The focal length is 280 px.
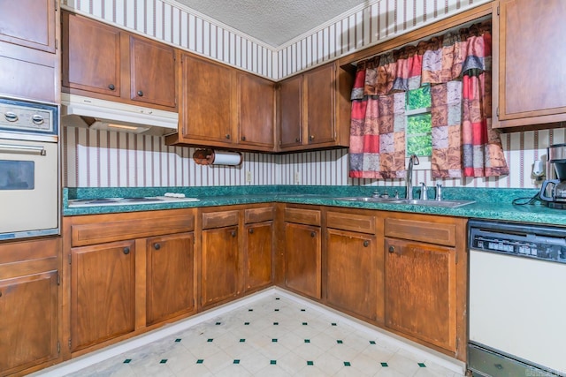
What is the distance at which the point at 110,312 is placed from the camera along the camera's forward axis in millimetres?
1785

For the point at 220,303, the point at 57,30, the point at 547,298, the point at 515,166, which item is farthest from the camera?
the point at 220,303

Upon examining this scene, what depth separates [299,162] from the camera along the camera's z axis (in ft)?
11.1

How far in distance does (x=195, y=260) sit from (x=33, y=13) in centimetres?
180

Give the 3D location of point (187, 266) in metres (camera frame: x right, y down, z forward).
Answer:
(-0.74, 0.60, 2.15)

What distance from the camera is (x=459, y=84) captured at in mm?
2061

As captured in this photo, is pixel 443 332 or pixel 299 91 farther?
pixel 299 91

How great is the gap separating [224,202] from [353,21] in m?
2.16

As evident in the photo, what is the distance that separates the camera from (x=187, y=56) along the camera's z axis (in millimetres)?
2418

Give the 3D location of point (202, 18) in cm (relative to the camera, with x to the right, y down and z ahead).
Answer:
(-80, -170, 277)

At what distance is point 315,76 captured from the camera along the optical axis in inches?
109

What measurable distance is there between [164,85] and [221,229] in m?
1.29

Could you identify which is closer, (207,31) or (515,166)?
(515,166)

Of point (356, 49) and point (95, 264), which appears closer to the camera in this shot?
point (95, 264)

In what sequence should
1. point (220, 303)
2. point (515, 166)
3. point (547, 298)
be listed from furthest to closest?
1. point (220, 303)
2. point (515, 166)
3. point (547, 298)

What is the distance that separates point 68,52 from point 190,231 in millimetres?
1470

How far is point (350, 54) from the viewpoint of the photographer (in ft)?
8.23

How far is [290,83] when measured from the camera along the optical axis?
9.90ft

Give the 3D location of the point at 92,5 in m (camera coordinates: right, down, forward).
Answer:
(-1.48, -1.42, 2.15)

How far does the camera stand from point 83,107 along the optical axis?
6.00 ft

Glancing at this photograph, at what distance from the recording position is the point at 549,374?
1322 millimetres

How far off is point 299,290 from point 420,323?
1075 mm

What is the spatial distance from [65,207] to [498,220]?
241cm
